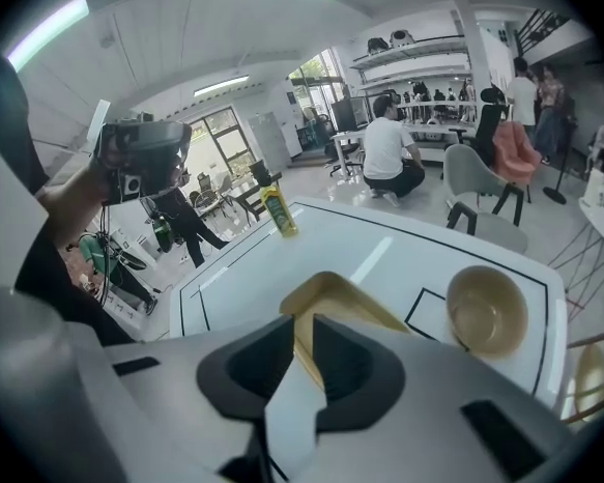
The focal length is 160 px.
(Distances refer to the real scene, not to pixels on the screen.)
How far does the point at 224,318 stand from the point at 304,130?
618.9 centimetres

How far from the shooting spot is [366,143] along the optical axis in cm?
137.6

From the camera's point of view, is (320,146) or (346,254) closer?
(346,254)

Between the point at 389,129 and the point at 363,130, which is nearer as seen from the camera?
the point at 389,129

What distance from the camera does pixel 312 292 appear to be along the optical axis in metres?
0.245

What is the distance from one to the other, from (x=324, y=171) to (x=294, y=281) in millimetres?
3487

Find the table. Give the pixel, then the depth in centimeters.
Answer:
(386, 246), 28.9 centimeters

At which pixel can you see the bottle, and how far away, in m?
(275, 208), 0.377 m

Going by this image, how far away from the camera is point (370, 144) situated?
4.351ft

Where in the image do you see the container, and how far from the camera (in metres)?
(335, 297), 0.245 metres

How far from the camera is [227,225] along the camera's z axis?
2.910 m

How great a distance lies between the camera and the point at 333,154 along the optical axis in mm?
2632

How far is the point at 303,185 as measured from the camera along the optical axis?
3140 millimetres

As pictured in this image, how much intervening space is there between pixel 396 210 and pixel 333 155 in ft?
5.678

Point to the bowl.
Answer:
[487, 310]

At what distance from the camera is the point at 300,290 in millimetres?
233

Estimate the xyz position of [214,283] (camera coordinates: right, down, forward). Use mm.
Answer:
(-239, 116, 390)

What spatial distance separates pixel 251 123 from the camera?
3716 mm

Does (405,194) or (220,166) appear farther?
(220,166)

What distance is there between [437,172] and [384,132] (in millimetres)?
1424

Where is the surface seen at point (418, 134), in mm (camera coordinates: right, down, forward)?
(2270, -2077, 2238)
